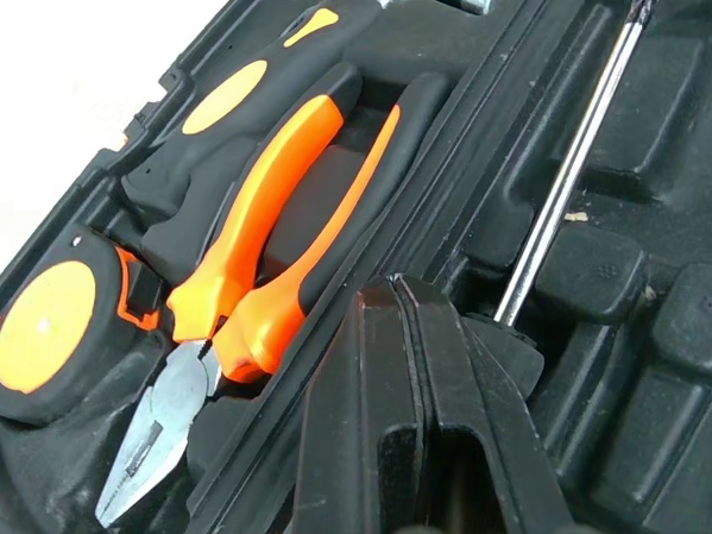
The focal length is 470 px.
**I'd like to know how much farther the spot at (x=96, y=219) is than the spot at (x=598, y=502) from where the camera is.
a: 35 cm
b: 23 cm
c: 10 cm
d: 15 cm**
c: 10 cm

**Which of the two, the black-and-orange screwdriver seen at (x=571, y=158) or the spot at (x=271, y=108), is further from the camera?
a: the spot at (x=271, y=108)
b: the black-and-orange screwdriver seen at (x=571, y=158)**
a: the spot at (x=271, y=108)

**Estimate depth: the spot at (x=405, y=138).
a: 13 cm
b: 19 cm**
a: 13 cm

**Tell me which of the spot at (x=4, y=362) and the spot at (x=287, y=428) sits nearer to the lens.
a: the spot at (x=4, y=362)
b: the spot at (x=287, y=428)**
b: the spot at (x=287, y=428)

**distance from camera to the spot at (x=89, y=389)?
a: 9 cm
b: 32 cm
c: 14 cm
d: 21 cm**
c: 14 cm

